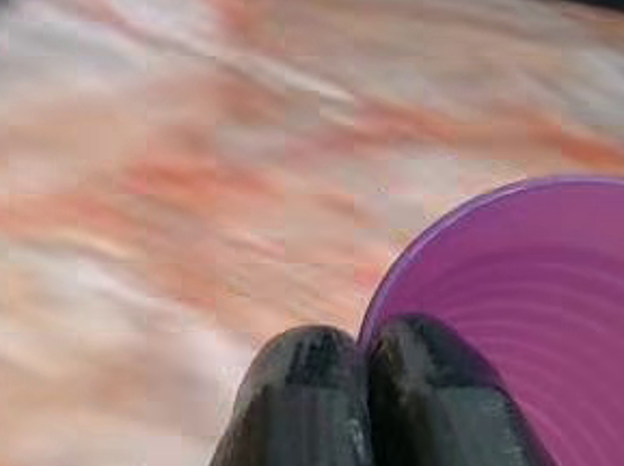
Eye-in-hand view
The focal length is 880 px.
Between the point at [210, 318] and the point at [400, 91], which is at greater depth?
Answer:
The point at [400, 91].
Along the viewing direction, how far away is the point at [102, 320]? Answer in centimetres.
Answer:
Roughly 29.9cm.
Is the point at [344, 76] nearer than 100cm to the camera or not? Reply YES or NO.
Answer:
YES.
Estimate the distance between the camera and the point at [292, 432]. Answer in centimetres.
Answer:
Roughly 6.9cm.
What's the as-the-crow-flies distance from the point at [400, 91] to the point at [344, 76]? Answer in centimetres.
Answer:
Roughly 3.8cm.
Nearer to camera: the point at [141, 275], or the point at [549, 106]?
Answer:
The point at [141, 275].
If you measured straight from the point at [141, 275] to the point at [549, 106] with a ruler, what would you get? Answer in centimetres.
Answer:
Roughly 36.3cm.
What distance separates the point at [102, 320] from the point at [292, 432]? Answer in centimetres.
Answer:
Roughly 24.1cm.
